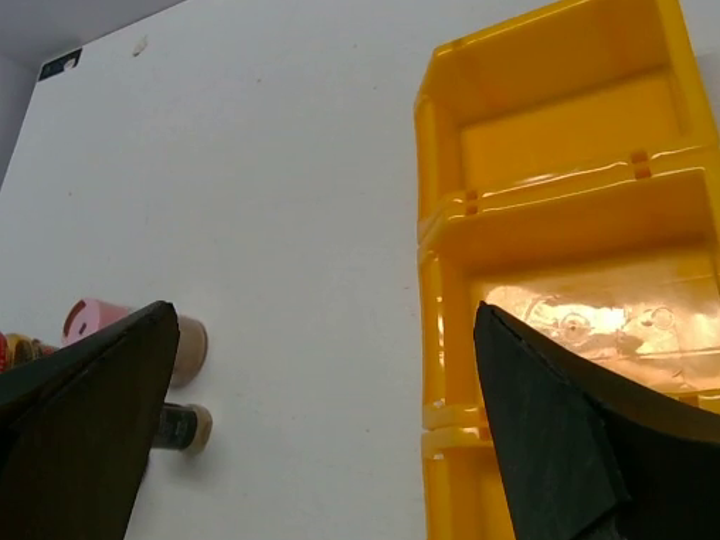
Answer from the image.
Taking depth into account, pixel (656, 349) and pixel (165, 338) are 28.1cm apart.
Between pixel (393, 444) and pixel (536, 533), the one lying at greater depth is pixel (393, 444).
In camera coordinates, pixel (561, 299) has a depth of 35.1cm.
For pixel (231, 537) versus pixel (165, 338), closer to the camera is pixel (165, 338).
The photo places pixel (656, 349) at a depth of 31.6cm.
